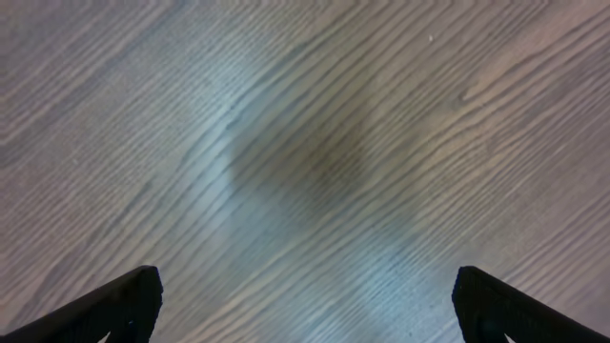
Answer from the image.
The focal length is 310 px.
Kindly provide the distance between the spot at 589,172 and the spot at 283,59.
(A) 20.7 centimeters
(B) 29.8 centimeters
(B) 29.8 centimeters
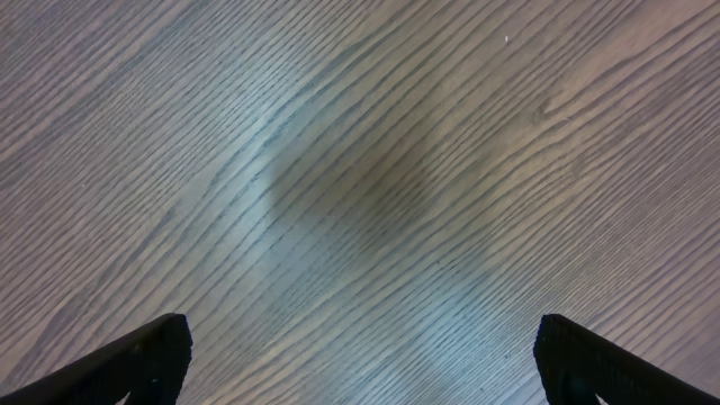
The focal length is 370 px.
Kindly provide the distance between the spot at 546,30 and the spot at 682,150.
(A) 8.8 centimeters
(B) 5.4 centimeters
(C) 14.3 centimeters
(C) 14.3 centimeters
